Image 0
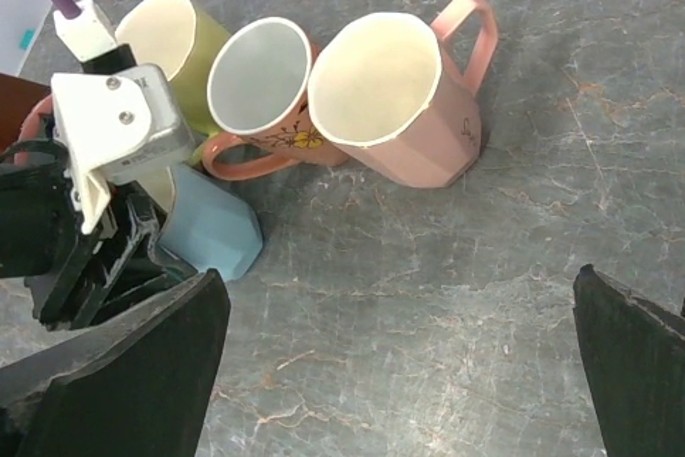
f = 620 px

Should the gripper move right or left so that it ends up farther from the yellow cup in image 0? Right.
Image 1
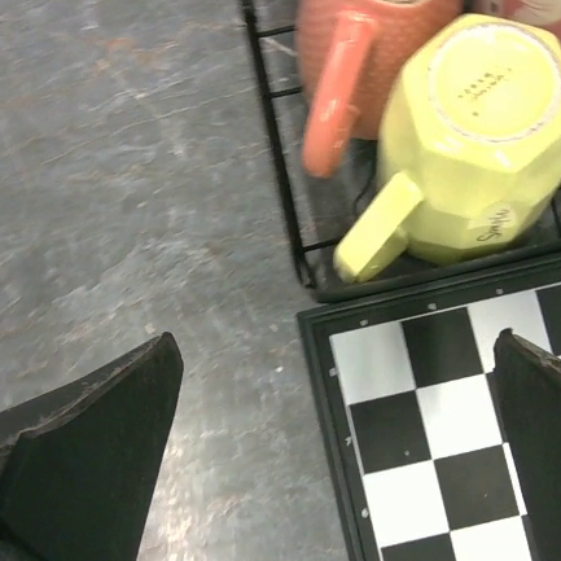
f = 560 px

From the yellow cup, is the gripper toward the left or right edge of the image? Left.
